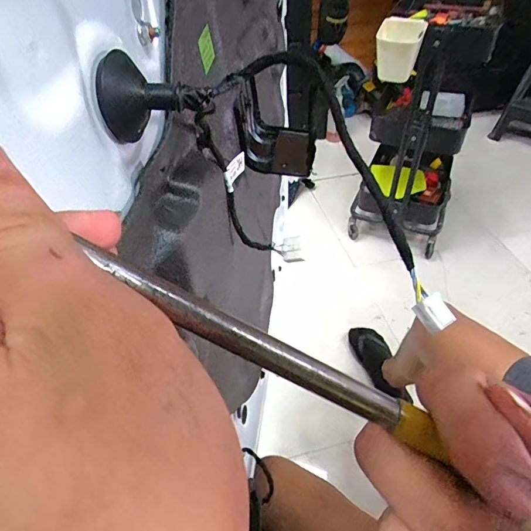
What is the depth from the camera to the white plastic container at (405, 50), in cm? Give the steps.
Edges: (405, 18), (384, 82)
Real size parallel to the image plane ≈ 20.5 cm
Size in pixels = √((405 - 384)² + (82 - 18)²) = 67 px
Focal length ≈ 400 px
Distance = focal length × real size / size in pixels = 400 × 20.5 / 67 = 122.4 cm
